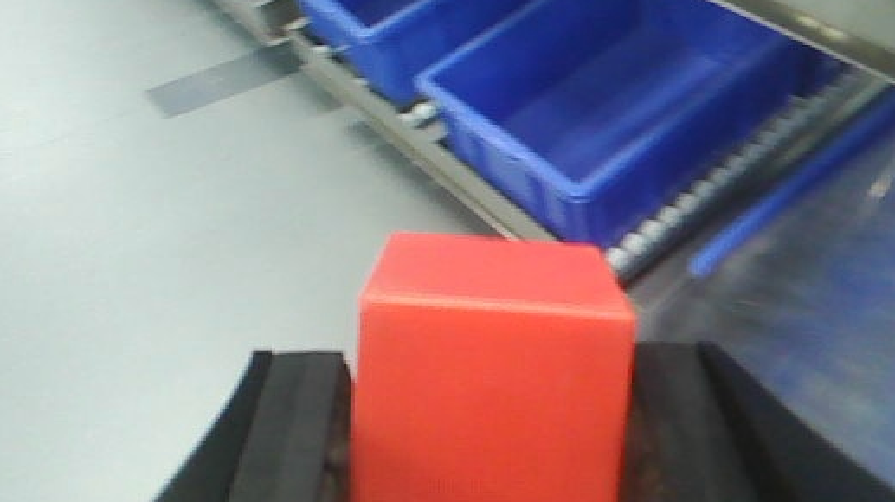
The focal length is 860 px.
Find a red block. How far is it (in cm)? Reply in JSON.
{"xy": [492, 393], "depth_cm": 11.2}
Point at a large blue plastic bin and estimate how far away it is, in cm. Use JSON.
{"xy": [596, 102], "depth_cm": 135.0}
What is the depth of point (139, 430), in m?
1.205
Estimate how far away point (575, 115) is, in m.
1.339
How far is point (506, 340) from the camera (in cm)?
11.0
